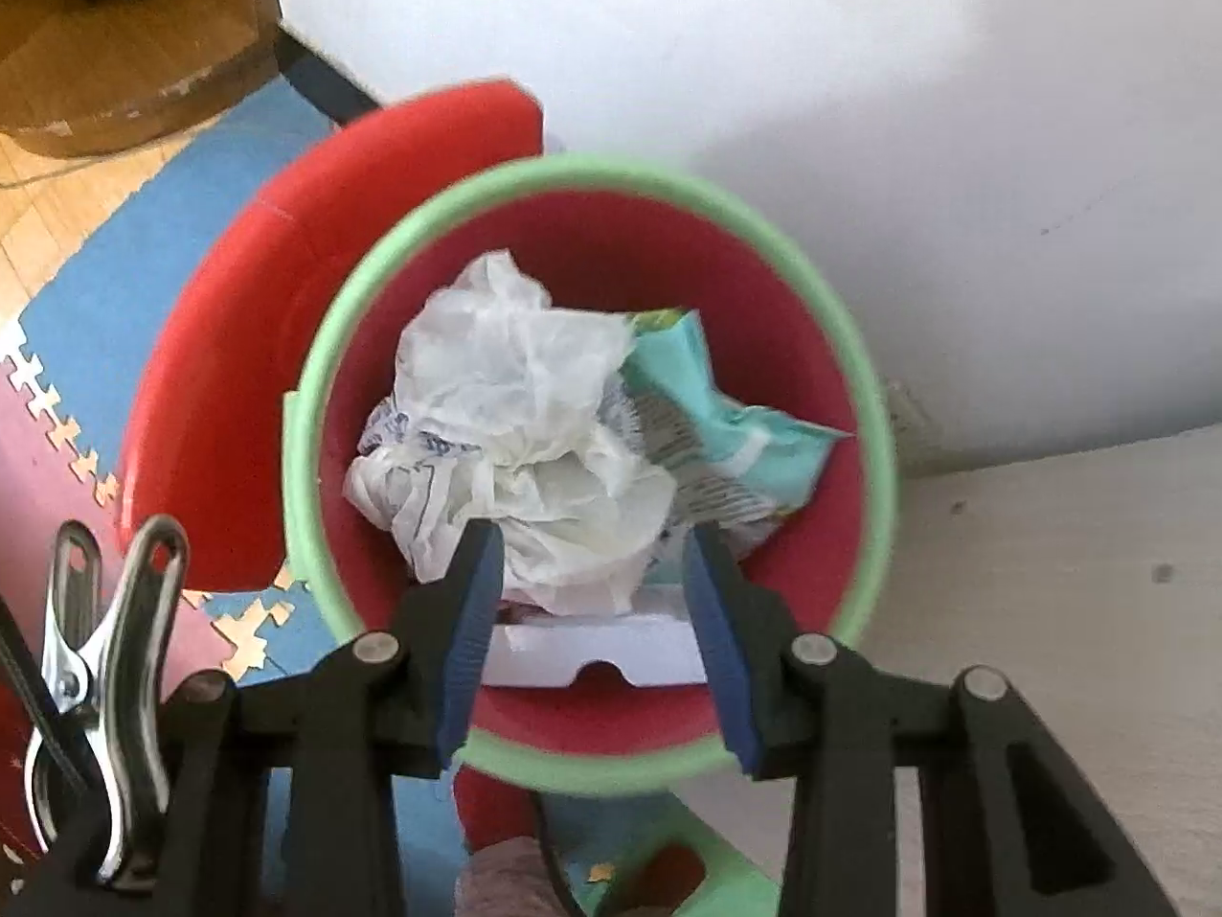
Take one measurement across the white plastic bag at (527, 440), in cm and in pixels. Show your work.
Physical span ≈ 12.4 cm
Edges: (395, 389), (673, 498)
Span in the image = sqrt((673 - 395)^2 + (498 - 389)^2) = 299 px
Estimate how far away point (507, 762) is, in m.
0.173
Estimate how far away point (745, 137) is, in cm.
36.5
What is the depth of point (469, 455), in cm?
22.3
